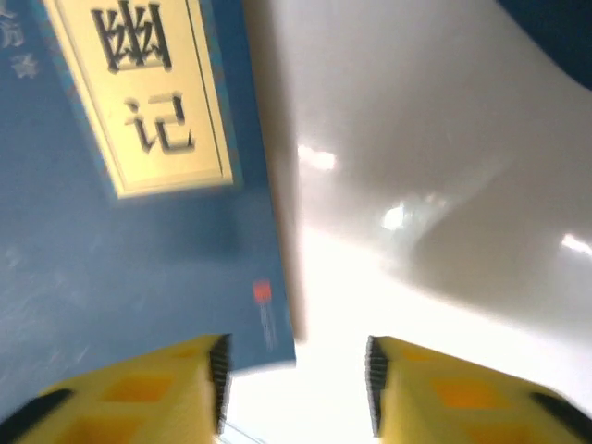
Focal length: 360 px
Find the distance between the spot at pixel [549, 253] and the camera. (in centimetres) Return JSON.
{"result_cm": 8.3}
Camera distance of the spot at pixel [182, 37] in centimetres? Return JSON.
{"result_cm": 8.5}
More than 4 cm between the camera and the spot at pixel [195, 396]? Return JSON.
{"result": true}
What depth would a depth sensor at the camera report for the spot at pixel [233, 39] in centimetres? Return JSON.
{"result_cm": 8.7}
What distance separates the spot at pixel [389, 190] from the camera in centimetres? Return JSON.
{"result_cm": 9.4}
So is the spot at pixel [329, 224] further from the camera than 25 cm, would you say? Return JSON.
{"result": false}
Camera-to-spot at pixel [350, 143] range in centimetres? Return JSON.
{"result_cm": 9.2}
